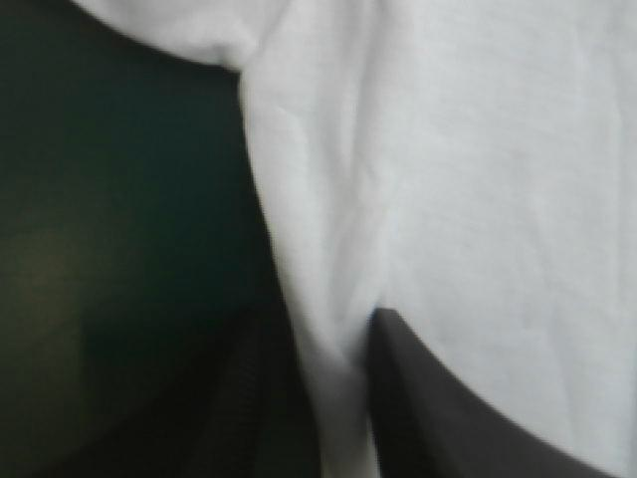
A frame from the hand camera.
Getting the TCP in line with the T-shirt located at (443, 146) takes 3.0 centimeters to the right and 4.4 centimeters up.
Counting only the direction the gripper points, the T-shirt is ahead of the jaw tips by 1.8 centimeters.
